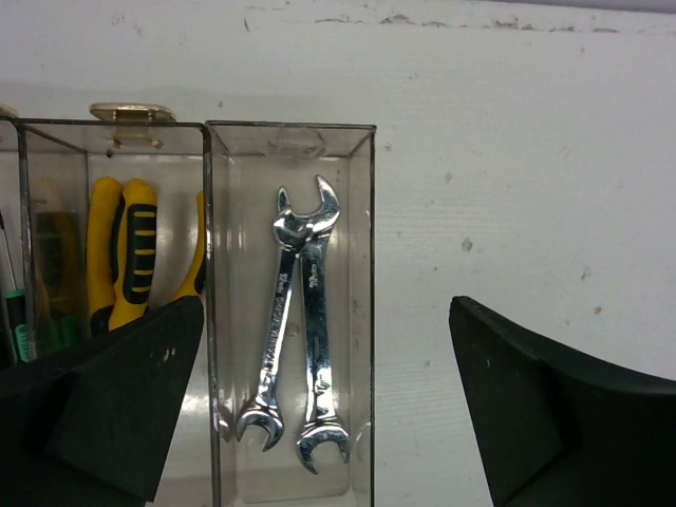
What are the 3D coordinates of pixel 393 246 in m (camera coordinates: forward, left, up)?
(0.262, -0.033, 0.008)

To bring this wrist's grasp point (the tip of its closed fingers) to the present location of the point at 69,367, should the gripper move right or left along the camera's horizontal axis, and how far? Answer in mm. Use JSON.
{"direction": "left", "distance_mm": 49}

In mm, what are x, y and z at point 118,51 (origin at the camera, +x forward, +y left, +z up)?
(235, 128, 120)

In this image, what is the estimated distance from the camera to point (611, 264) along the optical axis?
0.28 m

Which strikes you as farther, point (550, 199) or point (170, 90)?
point (550, 199)

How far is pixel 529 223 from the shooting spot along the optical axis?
272 millimetres

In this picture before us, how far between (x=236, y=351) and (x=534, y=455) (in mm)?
198

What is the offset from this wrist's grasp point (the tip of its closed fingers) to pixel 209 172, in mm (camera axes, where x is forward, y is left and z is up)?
(42, 55, 57)

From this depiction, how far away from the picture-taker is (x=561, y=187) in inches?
10.75

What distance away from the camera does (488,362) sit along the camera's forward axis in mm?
111

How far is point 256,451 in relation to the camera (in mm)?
257

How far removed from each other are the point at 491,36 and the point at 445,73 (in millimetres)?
40

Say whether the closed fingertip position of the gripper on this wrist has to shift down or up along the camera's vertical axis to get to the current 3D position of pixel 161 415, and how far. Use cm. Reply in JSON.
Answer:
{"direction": "down", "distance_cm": 2.8}

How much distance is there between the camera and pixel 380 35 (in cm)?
25.4

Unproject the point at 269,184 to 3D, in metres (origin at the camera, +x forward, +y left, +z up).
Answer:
(0.250, 0.043, 0.045)

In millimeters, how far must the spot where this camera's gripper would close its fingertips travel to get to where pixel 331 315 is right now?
111

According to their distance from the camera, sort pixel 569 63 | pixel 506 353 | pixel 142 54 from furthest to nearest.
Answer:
pixel 569 63
pixel 142 54
pixel 506 353

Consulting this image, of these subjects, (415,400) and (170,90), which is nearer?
(170,90)

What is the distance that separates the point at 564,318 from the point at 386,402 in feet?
0.44

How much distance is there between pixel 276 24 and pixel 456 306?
0.20 m

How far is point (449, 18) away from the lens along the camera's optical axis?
0.849ft

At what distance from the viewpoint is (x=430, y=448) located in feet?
0.89

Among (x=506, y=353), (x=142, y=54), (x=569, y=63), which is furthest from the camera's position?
(x=569, y=63)

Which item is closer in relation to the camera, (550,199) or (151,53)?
(151,53)

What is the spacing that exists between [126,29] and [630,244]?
1.143 feet

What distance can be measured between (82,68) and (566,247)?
319 mm

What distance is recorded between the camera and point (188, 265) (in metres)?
0.25
